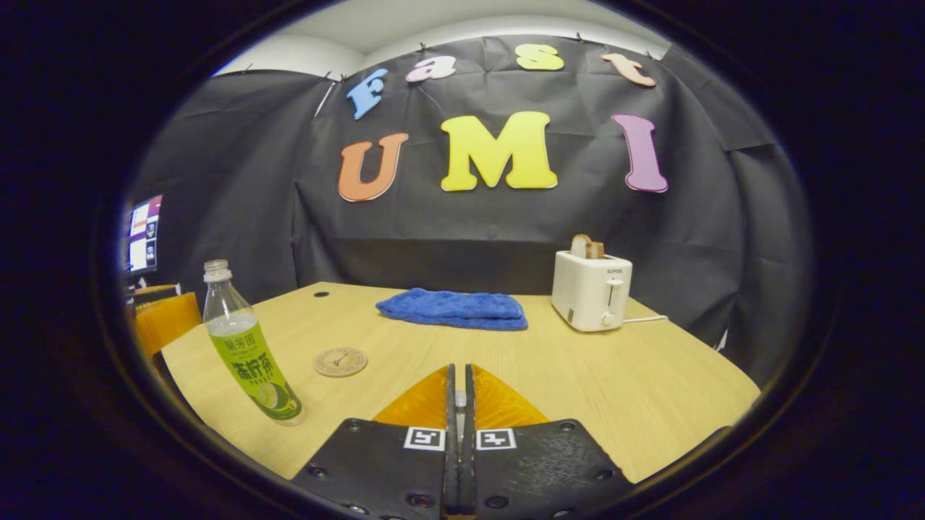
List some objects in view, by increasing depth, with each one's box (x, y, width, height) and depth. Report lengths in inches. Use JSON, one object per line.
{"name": "round wooden coaster", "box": [314, 348, 53, 29], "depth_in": 11.8}
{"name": "white toaster", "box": [551, 251, 81, 81], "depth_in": 15.5}
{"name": "blue towel", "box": [376, 288, 152, 43], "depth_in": 21.7}
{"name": "colorful letter cutout", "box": [441, 111, 116, 80], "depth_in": 23.1}
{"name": "colorful letter cutout", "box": [338, 133, 70, 69], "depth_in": 30.3}

